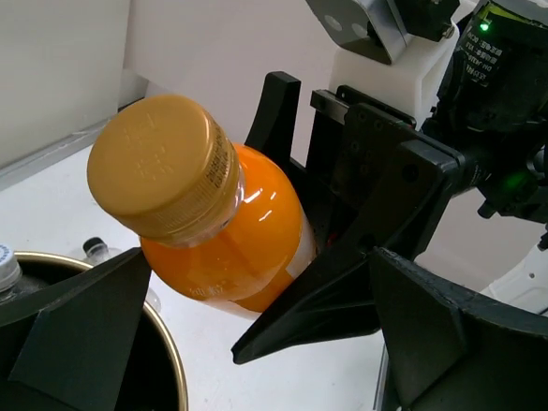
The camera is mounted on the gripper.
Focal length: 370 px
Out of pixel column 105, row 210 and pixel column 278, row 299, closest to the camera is pixel column 105, row 210.
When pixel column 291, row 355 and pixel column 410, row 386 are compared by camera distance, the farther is pixel column 291, row 355.
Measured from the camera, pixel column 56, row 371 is 85 mm away.
